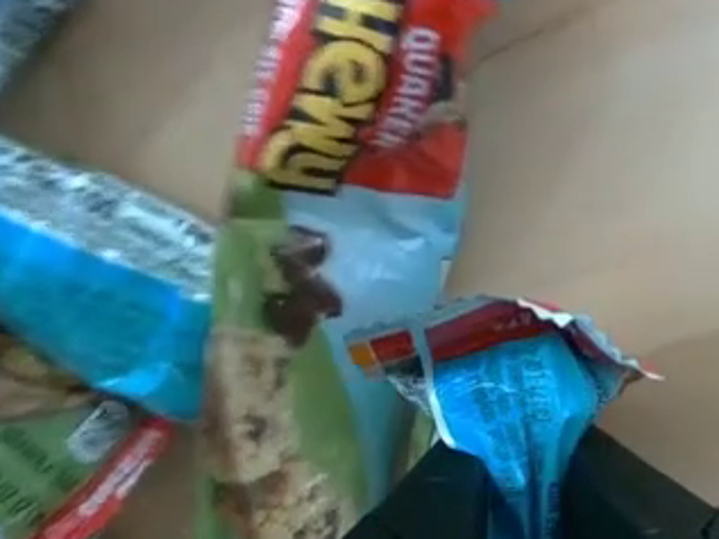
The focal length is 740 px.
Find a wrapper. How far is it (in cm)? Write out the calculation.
Location: (345, 204)
Endpoints: (222, 240), (439, 287)
Size in the image = √((439 - 222)² + (287 - 240)²) = 222 px
Real size ≈ 3.2 cm
Depth = focal length · real size / size in the image = 740 · 3.2 / 222 = 10.7 cm
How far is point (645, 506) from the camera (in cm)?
7.7
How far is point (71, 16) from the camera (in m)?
0.123
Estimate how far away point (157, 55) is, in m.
0.122
